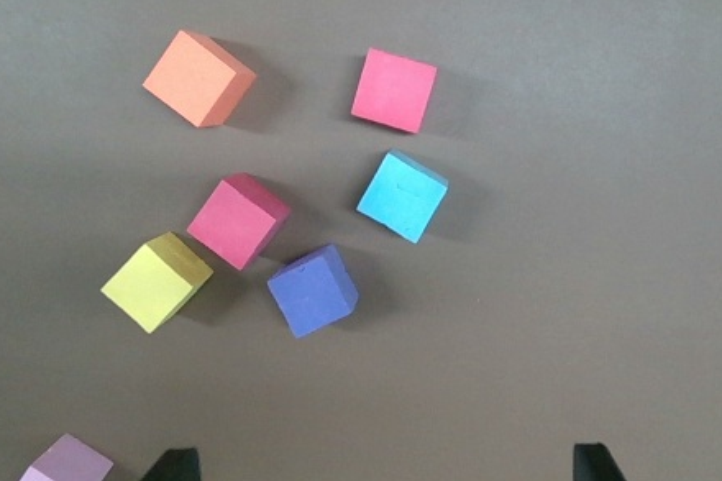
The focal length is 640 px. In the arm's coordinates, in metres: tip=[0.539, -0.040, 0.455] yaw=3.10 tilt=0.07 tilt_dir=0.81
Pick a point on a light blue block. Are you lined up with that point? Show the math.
Light blue block: at (402, 196)
Where the gripper would land: (434, 214)
Offset right in the picture ≈ -0.028 m
Offset up in the picture ≈ 0.016 m
Picture right, in the arm's axes = (cos(yaw), sin(yaw)) = (cos(3.10), sin(3.10)) = (-0.999, 0.042)
Picture up, in the arm's axes = (-sin(yaw), cos(yaw)) = (-0.042, -0.999)
Move = offset right × picture right + offset up × picture up = -0.028 × (-0.999, 0.042) + 0.016 × (-0.042, -0.999) = (0.027, -0.017) m
New position = tip + move = (0.539, -0.040) + (0.027, -0.017) = (0.566, -0.057) m
Length of the move = √(0.027² + (-0.017)²) = 0.032 m
Lined up (within 0.02 m)? 0.032 ≥ 0.02, so no
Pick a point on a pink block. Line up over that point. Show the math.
Pink block: at (396, 87)
Where the gripper would land: (434, 214)
Offset right in the picture ≈ -0.032 m
Offset up in the picture ≈ 0.109 m
Picture right, in the arm's axes = (cos(yaw), sin(yaw)) = (cos(3.10), sin(3.10)) = (-0.999, 0.042)
Picture up, in the arm's axes = (-sin(yaw), cos(yaw)) = (-0.042, -0.999)
Move = offset right × picture right + offset up × picture up = -0.032 × (-0.999, 0.042) + 0.109 × (-0.042, -0.999) = (0.027, -0.110) m
New position = tip + move = (0.539, -0.040) + (0.027, -0.110) = (0.566, -0.150) m
Length of the move = √(0.027² + (-0.110)²) = 0.113 m
Lined up to begin with (within 0.02 m)? 0.113 ≥ 0.02, so no
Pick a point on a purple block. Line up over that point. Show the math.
Purple block: at (315, 293)
Where the gripper would land: (434, 214)
Offset right in the picture ≈ -0.107 m
Offset up in the picture ≈ -0.071 m
Picture right, in the arm's axes = (cos(yaw), sin(yaw)) = (cos(3.10), sin(3.10)) = (-0.999, 0.042)
Picture up, in the arm's axes = (-sin(yaw), cos(yaw)) = (-0.042, -0.999)
Move = offset right × picture right + offset up × picture up = -0.107 × (-0.999, 0.042) + (-0.071) × (-0.042, -0.999) = (0.110, 0.066) m
New position = tip + move = (0.539, -0.040) + (0.110, 0.066) = (0.649, 0.026) m
Length of the move = √(0.110² + 0.066²) = 0.128 m
Lined up to begin with (within 0.02 m)? 0.128 ≥ 0.02, so no
